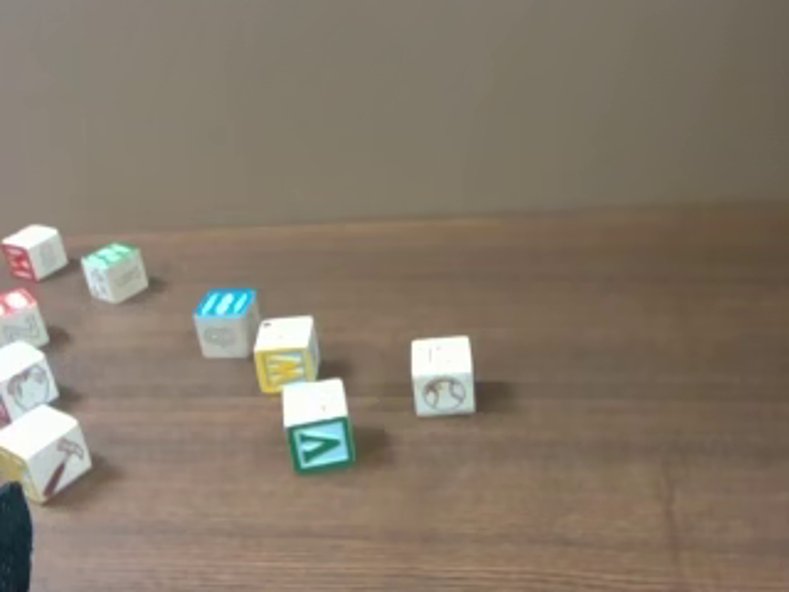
> Is the small wooden cube near (38,445) lost if only the left half of the frame is kept?
no
> If the photo is flipped horizontally, on which side of the small wooden cube near (38,445) would the yellow cube near (284,344) appear: left or right?
left
> Cropping in from just one edge, from which edge, bottom or top, would the yellow cube near (284,344) survive longer than the small wooden cube near (38,445)?
bottom
